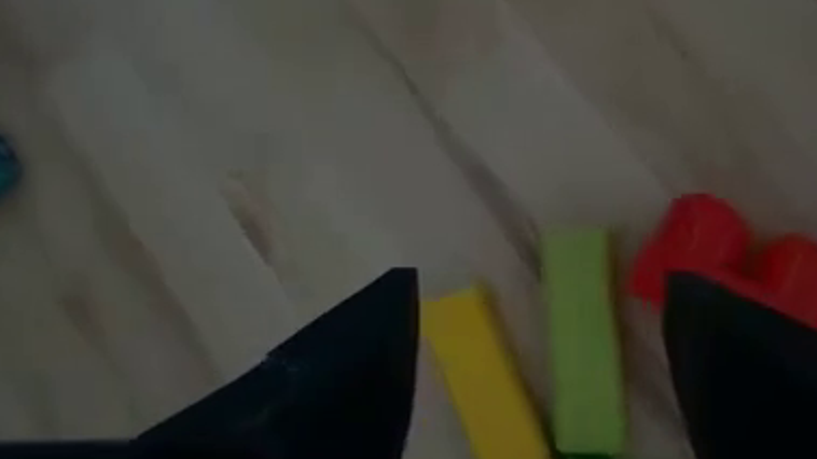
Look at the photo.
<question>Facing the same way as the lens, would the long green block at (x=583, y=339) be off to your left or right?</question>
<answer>Right</answer>
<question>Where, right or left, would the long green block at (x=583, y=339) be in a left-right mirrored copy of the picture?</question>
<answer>Left</answer>
